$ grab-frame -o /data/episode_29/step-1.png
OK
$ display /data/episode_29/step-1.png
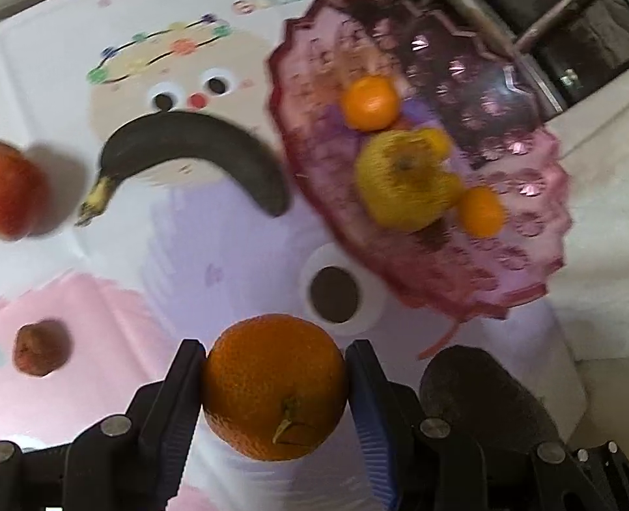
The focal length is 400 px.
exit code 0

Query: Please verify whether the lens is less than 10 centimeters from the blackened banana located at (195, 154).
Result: No.
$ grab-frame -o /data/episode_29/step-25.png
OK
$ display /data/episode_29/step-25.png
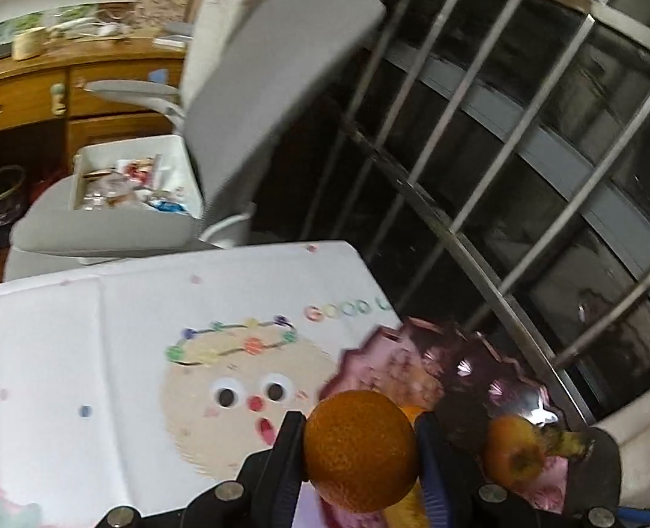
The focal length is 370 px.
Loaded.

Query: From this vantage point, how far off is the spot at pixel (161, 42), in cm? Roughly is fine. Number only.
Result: 84
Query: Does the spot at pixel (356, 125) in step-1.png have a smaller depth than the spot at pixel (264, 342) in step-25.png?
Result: Yes.
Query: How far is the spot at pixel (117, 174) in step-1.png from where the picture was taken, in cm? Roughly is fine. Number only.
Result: 24
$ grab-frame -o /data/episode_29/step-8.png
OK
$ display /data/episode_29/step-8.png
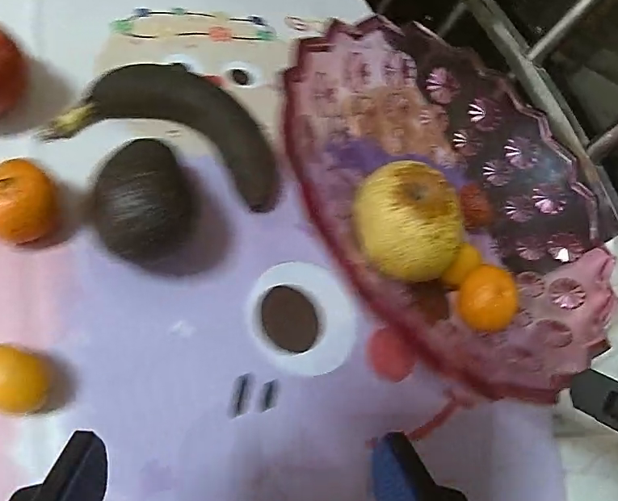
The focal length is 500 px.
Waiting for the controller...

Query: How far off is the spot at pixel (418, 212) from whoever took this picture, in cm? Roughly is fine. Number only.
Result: 27
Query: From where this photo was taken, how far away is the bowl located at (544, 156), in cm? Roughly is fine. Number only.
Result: 38
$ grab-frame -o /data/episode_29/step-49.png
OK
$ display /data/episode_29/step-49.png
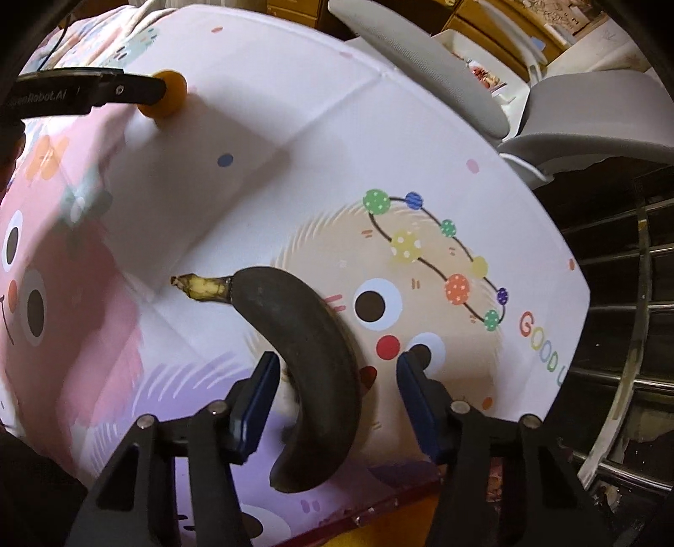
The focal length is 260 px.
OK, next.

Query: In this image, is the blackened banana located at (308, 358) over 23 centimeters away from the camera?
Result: No.
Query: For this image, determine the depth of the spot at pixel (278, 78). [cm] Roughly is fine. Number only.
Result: 14
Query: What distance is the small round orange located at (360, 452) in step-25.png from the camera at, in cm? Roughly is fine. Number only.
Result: 9
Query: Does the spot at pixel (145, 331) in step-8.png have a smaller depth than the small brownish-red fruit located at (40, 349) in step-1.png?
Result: No.
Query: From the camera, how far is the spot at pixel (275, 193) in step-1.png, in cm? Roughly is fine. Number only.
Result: 27
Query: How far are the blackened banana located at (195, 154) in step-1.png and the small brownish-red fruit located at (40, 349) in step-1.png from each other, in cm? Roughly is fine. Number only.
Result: 16
